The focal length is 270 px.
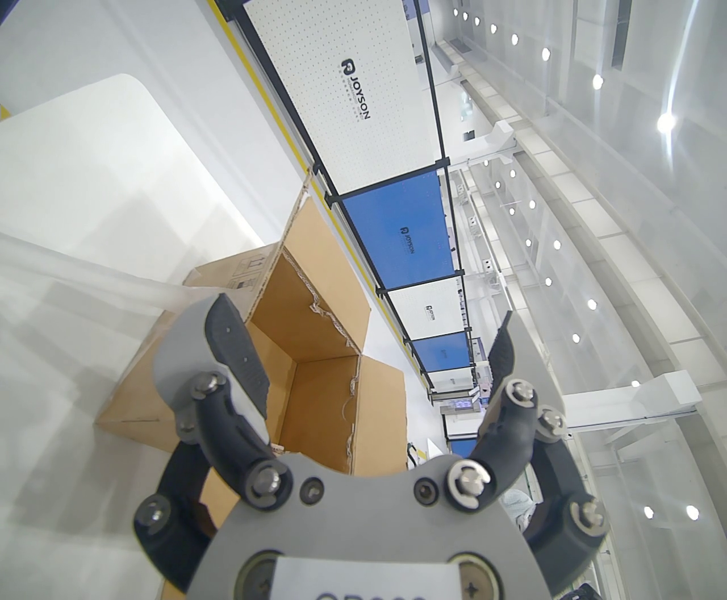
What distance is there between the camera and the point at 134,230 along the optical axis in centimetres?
33.8

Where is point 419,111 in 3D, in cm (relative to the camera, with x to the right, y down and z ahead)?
(37.7, -145.4, 203.7)

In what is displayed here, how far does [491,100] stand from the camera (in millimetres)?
6522

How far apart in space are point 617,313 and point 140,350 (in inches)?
246.61

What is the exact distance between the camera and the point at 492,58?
6.623m

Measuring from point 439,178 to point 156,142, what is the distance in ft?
8.101

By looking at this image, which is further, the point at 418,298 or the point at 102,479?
the point at 418,298

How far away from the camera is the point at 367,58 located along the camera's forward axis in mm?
1779

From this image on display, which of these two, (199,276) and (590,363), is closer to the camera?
(199,276)

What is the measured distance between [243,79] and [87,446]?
2.192 meters

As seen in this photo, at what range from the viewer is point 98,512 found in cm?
24.3

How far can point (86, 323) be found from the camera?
272 millimetres

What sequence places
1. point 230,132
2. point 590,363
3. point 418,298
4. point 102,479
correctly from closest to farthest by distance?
1. point 102,479
2. point 230,132
3. point 418,298
4. point 590,363

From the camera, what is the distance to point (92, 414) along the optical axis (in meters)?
0.260

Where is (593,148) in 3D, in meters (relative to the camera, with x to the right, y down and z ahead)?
(4.091, -2.801, 4.692)

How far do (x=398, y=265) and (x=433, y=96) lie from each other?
1.744 meters

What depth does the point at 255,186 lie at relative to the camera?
5.295ft
